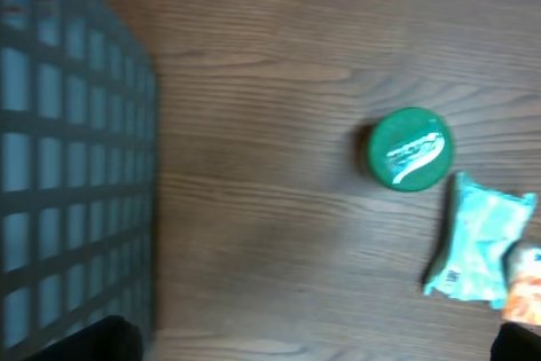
Follow the gripper's pointing line: does it get within 4 cm of the green-lidded jar at x=410, y=141?
Answer: No
How far forward is the green-lidded jar at x=410, y=141, measured from the fingertips along where the gripper points (centimeters)? Use a full sentence.
Answer: The fingertips would come level with the green-lidded jar at x=410, y=141 after a forward move of 20.4 cm.
